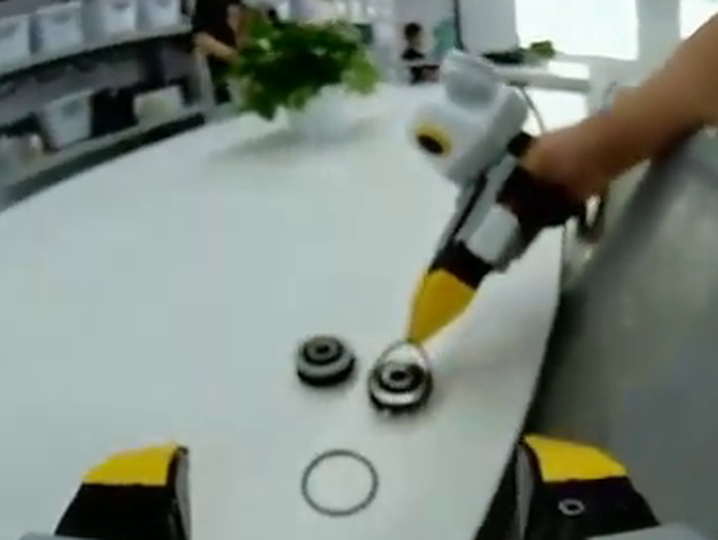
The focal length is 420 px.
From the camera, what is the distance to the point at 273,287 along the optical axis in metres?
0.41

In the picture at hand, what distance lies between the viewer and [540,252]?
0.43 meters

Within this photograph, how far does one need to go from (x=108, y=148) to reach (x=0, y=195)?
885mm

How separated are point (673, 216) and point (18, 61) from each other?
234.3 centimetres

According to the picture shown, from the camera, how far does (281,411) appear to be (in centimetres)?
27.0

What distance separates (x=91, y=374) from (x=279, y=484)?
0.672 ft

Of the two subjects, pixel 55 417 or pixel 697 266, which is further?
pixel 55 417

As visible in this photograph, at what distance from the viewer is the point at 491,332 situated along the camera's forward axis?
32.5 centimetres

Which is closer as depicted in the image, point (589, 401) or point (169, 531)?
point (169, 531)

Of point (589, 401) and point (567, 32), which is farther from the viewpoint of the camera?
point (567, 32)

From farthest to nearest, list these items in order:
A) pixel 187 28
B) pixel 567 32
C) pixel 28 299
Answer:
pixel 567 32, pixel 187 28, pixel 28 299

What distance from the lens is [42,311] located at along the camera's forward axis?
1.271ft

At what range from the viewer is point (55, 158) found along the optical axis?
5.591ft

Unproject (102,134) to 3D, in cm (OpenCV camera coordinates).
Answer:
(-145.9, -76.4, 196.4)

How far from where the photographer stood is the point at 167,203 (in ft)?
2.17

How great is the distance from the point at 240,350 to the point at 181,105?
271.3cm

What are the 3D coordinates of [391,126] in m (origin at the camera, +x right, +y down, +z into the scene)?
(0.084, -0.364, 1.016)

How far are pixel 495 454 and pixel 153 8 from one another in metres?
2.61

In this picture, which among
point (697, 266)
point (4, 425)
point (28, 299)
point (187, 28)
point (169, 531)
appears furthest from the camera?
point (187, 28)

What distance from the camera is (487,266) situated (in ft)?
0.83

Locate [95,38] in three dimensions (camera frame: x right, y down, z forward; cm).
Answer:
(-140.1, -122.6, 163.8)

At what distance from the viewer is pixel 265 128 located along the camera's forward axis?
1151mm

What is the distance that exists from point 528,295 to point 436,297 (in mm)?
158
